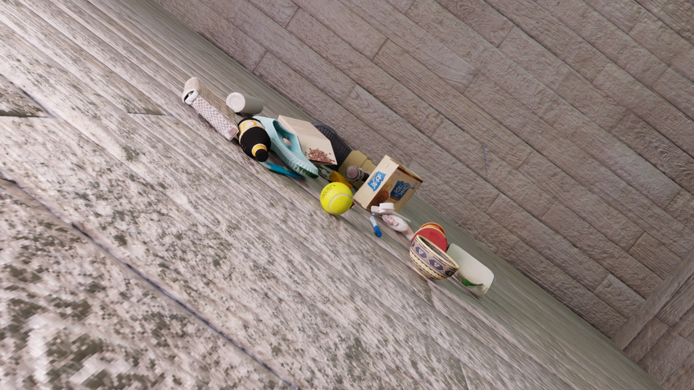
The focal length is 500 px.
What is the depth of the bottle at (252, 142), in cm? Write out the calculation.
Opposite edges: (243, 118), (265, 161)
Physical size ~ 9.5 cm
Size in pixels = sqrt((265 - 243)**2 + (161 - 118)**2) = 48 px
Depth = focal length * physical size / size in pixels = 500 * 9.5 / 48 = 99.0 cm
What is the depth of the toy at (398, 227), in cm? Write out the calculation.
Opposite edges: (382, 215), (413, 235)
Physical size ~ 10.1 cm
Size in pixels = sqrt((413 - 382)**2 + (235 - 215)**2) = 37 px
Depth = focal length * physical size / size in pixels = 500 * 10.1 / 37 = 136.5 cm
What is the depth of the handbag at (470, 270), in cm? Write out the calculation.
Opposite edges: (446, 251), (491, 285)
Physical size ~ 14.5 cm
Size in pixels = sqrt((491 - 446)**2 + (285 - 251)**2) = 56 px
Depth = focal length * physical size / size in pixels = 500 * 14.5 / 56 = 129.5 cm
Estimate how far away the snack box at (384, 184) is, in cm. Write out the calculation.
Opposite edges: (399, 163), (364, 209)
Physical size ~ 16.6 cm
Size in pixels = sqrt((399 - 364)**2 + (209 - 163)**2) = 58 px
Depth = focal length * physical size / size in pixels = 500 * 16.6 / 58 = 143.1 cm
